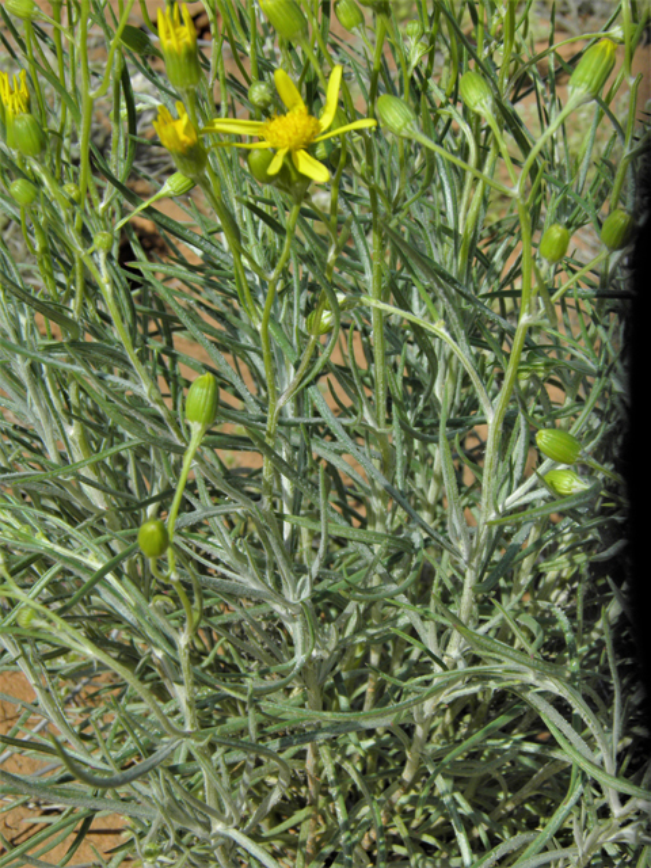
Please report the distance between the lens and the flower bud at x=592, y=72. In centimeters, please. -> The flower bud at x=592, y=72 sits about 21.7 centimeters away.
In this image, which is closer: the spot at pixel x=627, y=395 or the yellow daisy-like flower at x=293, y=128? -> The yellow daisy-like flower at x=293, y=128 is closest.
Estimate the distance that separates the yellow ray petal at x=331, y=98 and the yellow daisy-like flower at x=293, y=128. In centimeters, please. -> It's about 0.9 centimeters.
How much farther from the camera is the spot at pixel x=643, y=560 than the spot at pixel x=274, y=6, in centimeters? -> 5.8 centimeters, approximately.
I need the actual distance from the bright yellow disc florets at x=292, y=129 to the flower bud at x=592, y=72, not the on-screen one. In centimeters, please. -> 5.7 centimeters
